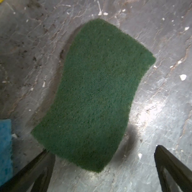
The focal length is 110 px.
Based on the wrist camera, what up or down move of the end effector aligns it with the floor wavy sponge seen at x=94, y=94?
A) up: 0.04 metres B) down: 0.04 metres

A

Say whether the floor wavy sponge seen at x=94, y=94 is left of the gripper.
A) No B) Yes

B

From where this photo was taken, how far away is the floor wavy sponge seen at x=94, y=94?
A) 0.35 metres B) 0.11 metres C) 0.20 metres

B

